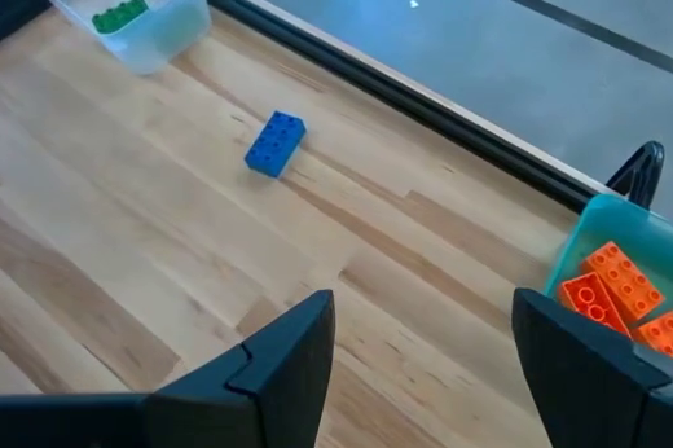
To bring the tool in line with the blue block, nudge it left.
